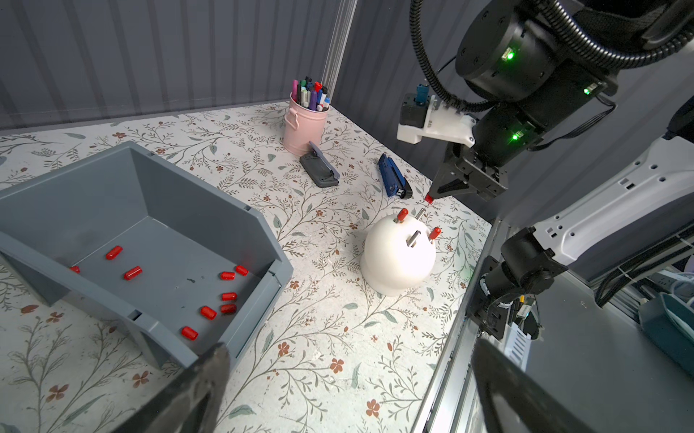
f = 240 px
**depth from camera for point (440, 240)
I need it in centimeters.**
Roughly 57.6 cm from the viewpoint.

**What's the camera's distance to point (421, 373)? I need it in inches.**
14.0 in from the camera.

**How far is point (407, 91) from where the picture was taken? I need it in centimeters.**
Around 76.7 cm.

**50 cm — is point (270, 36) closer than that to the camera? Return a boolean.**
false

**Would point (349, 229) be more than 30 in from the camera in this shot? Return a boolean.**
false

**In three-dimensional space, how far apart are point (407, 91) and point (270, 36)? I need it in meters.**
roughly 0.420 m

